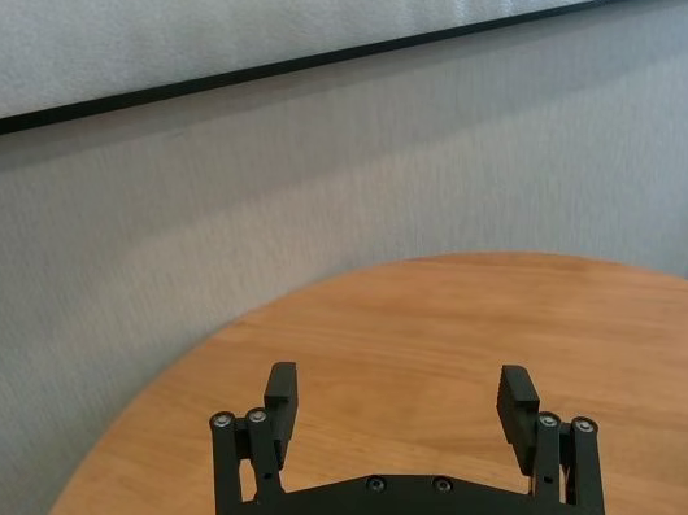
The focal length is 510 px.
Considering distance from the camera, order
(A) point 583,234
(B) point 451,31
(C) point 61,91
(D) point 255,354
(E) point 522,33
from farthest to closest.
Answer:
1. (A) point 583,234
2. (E) point 522,33
3. (B) point 451,31
4. (D) point 255,354
5. (C) point 61,91

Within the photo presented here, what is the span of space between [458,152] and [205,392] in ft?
1.49

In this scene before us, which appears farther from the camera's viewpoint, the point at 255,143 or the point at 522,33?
the point at 522,33

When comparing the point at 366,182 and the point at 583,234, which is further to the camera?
the point at 583,234

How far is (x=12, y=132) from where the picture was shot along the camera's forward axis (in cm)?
38.5

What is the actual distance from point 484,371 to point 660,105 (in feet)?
2.88

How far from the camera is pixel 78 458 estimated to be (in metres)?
0.51

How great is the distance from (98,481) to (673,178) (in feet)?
4.08

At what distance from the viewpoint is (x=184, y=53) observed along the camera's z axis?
0.43 meters

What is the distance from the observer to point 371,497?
11.0 centimetres

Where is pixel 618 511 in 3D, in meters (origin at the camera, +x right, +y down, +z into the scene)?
(0.159, 0.148, 0.288)

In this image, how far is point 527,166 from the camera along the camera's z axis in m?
0.79

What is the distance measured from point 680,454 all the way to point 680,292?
20.6 centimetres

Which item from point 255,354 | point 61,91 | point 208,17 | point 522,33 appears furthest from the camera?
point 522,33

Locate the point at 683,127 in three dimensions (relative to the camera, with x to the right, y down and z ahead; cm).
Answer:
(75.3, -28.8, 108.3)

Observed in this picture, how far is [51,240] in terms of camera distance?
43.9cm

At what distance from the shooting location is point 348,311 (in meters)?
0.54

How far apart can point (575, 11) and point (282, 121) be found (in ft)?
1.62

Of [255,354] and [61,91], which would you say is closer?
[61,91]

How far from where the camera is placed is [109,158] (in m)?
0.45

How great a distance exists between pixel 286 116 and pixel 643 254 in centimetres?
97.9

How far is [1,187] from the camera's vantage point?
408mm

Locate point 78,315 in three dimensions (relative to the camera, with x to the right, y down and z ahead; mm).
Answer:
(-239, 53, 470)
